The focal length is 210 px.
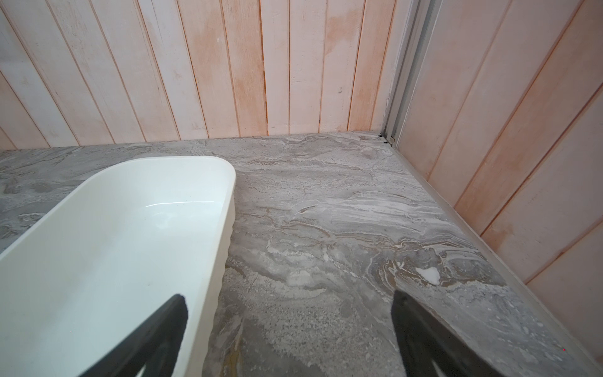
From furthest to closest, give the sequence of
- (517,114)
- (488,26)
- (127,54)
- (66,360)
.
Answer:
(127,54), (488,26), (517,114), (66,360)

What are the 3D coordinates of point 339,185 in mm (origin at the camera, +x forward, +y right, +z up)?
(319, 79, -2)

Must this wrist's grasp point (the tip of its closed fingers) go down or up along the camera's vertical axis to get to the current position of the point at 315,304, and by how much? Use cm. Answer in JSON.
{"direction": "down", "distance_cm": 5.2}

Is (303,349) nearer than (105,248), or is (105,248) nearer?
(303,349)

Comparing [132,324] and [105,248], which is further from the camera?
[105,248]

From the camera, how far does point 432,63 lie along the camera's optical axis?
1.232ft

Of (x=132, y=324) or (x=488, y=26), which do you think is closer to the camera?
(x=132, y=324)

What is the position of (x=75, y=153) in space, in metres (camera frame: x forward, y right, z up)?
(0.410, -0.412, 0.056)

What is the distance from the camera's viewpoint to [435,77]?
37.3 centimetres

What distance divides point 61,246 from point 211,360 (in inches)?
6.64

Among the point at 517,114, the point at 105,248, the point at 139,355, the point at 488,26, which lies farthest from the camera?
the point at 488,26

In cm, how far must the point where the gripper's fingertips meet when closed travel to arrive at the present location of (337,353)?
10.9

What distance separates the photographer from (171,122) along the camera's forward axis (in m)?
0.465

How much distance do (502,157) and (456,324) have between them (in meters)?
0.220

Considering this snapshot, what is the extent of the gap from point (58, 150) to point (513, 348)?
28.02 inches

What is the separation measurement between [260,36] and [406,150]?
0.369 metres

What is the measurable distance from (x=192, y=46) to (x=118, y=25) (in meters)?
0.124

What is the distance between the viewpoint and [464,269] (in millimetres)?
214

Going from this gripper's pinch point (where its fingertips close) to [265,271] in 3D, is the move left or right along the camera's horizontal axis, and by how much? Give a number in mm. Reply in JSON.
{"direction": "left", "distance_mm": 21}

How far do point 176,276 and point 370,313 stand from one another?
0.185 meters

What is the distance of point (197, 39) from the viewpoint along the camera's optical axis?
0.388 meters

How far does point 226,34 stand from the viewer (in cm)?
38.7

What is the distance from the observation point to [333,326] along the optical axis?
177 mm

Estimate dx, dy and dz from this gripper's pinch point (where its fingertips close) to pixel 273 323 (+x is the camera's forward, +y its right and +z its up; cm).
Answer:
(8.5, -1.0, -6.1)

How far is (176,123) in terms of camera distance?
46.7 centimetres

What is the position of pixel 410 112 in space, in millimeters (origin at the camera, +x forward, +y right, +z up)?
(438, 258, 140)

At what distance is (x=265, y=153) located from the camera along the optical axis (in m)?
0.396
